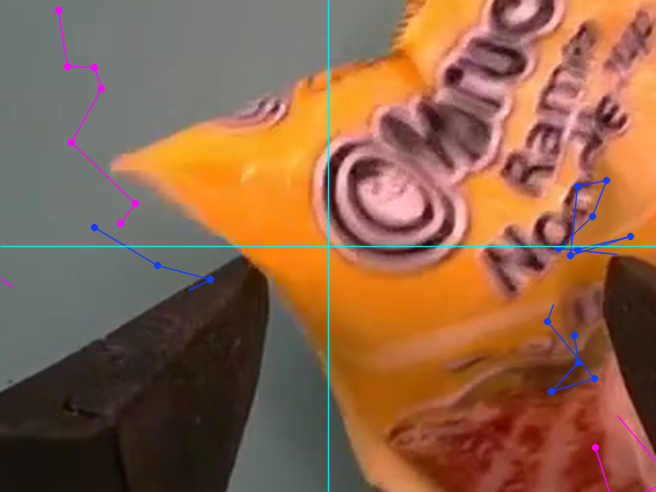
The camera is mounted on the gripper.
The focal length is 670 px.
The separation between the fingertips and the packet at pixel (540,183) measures 2.5 cm.
